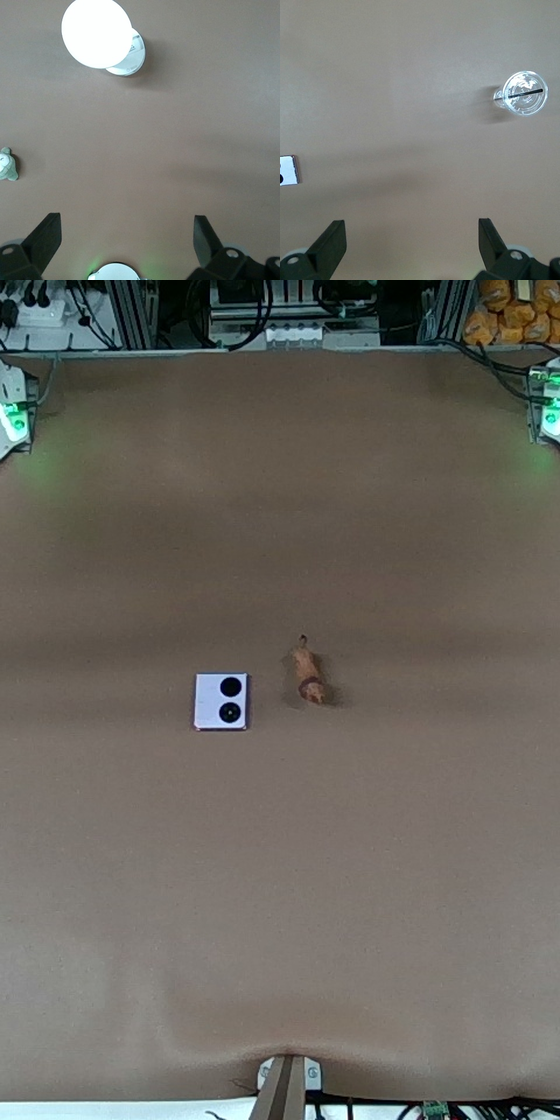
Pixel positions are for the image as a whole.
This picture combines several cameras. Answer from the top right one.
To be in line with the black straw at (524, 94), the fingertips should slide 22.3 cm right.
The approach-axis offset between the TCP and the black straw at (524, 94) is 33.3 cm.
